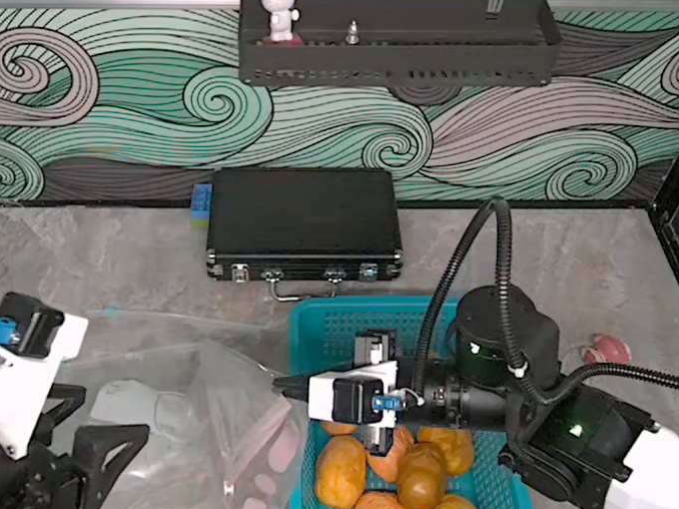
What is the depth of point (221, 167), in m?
1.209
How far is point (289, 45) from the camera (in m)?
0.957
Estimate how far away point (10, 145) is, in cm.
119.3
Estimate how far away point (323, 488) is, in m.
0.867
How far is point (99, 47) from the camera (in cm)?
106.1
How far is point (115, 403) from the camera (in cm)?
96.5
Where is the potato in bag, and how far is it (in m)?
(421, 479), 0.836 m
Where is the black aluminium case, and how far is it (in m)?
(251, 210), 1.166 m
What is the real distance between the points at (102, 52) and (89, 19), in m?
0.052
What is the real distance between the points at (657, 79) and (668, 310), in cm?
34.8
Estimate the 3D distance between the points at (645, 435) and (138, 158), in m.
0.924
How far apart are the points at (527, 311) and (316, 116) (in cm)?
70.0
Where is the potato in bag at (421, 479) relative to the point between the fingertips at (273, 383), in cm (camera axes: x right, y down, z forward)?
16.5, 14.4, 20.6
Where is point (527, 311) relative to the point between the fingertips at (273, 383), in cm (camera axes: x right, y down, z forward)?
18.4, -6.9, -10.7
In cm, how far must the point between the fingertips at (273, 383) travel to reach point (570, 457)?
24.4
